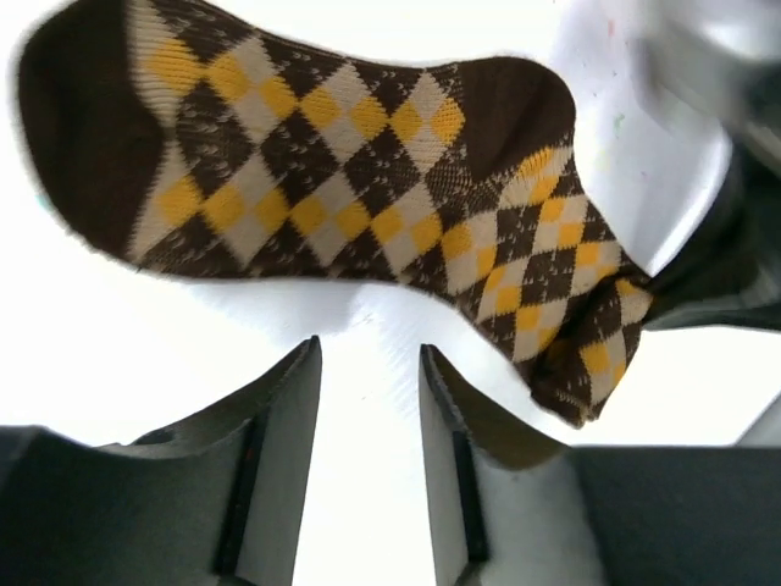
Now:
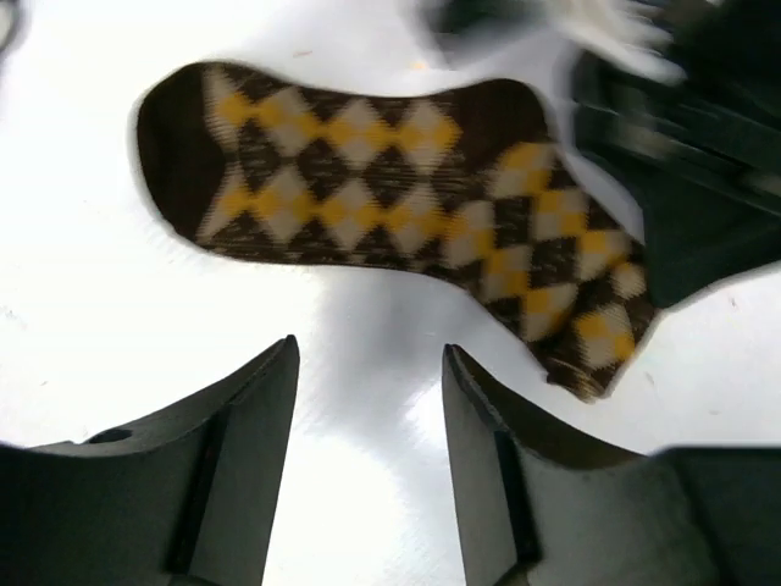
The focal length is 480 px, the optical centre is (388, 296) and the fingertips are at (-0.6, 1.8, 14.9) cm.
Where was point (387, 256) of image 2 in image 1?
[368, 268]
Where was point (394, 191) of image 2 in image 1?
[382, 191]
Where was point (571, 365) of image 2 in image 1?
[559, 386]
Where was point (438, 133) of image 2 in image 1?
[438, 120]
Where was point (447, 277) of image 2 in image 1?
[435, 291]
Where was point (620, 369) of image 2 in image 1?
[608, 390]
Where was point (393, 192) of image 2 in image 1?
[381, 192]
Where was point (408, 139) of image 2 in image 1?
[401, 125]
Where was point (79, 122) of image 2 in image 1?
out of view
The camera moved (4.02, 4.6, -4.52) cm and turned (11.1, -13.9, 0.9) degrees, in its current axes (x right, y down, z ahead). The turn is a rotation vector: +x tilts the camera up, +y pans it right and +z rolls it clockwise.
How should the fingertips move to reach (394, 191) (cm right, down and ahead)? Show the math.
Same point in image 1: (382, 191)
Lens distortion: small
With the camera's turn undone = (382, 191) rotated by (-11.1, 13.9, -0.9) degrees = (499, 284)
Disparity in x = 499 − 394 = 105 px
Pixels from centre = 499 − 388 = 111 px
Depth = (focal length × move right − pixels from centre × move ahead) ÷ disparity = (480 × 4.02 − 111 × (-4.52)) ÷ 105 = (1929.6 − (-501.72)) ÷ 105 = 2431.32 ÷ 105 = 23.2 cm
Right of the camera = (x − centre x) × depth ÷ focal length = (394 − 388) × 23.2 ÷ 480 = 0.3 cm
Down from the camera = (y − centre y) × depth ÷ focal length = (191 − 296) × 23.2 ÷ 480 = -5.1 cm
Offset = (right, down, depth) − fingertips = (0.3, -5.1, 23.2) − (-0.6, 1.8, 14.9) = (0.9, -6.9, 8.3) cm
Between the fingers? no
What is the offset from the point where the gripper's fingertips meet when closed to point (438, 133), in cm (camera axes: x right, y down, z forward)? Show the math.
Same point in image 1: (438, 120)
Lens distortion: small
With the camera's turn undone = (438, 120) rotated by (-11.1, 13.9, -0.9) degrees = (554, 212)
Disparity in x = 554 − 438 = 116 px
Pixels from centre = 554 − 388 = 166 px
Depth = (focal length × move right − pixels from centre × move ahead) ÷ disparity = (480 × 4.02 − 166 × (-4.52)) ÷ 116 = (1929.6 − (-750.32)) ÷ 116 = 2679.92 ÷ 116 = 23.1 cm
Right of the camera = (x − centre x) × depth ÷ focal length = (438 − 388) × 23.1 ÷ 480 = 2.4 cm
Down from the camera = (y − centre y) × depth ÷ focal length = (133 − 296) × 23.1 ÷ 480 = -7.8 cm
Offset = (right, down, depth) − fingertips = (2.4, -7.8, 23.1) − (-0.6, 1.8, 14.9) = (3.0, -9.6, 8.2) cm
Between the fingers? no
